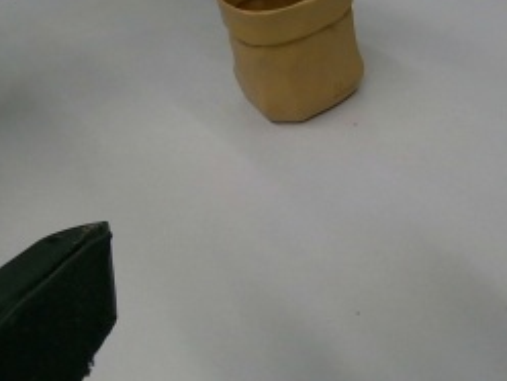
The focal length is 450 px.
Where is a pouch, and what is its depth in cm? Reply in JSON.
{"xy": [297, 44], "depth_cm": 24.9}
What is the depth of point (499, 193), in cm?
23.1
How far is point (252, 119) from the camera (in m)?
0.297
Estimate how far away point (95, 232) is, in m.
0.083
